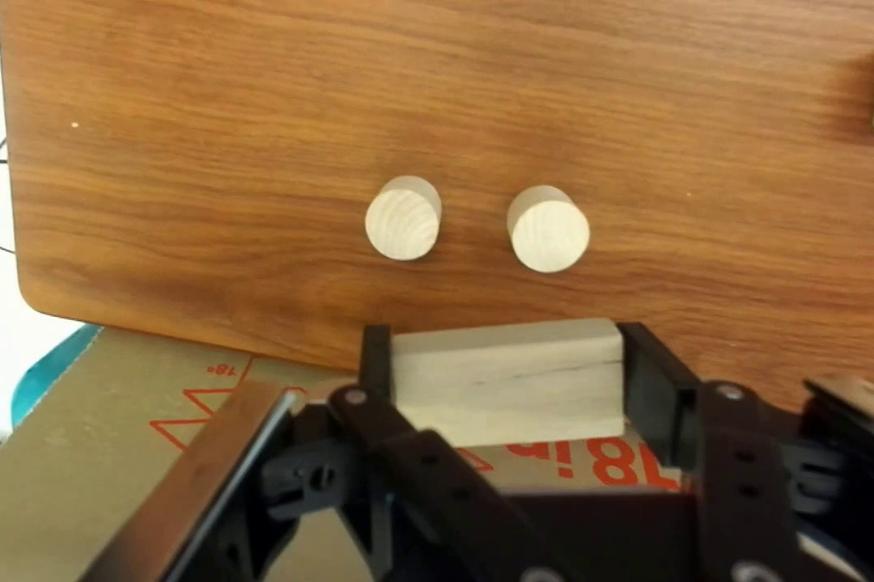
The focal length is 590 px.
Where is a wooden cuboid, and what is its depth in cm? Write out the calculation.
Location: (511, 388)
Endpoints: (504, 325), (512, 443)
Size in the image = sqrt((512 - 504)^2 + (443 - 325)^2) = 118 px
Actual size ≈ 3.2 cm
Depth = focal length * actual size / size in the image = 590 * 3.2 / 118 = 16.0 cm
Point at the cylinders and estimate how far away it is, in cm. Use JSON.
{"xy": [403, 222], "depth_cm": 23.5}
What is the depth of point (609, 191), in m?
0.253
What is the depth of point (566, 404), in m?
0.158
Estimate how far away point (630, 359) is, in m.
0.150
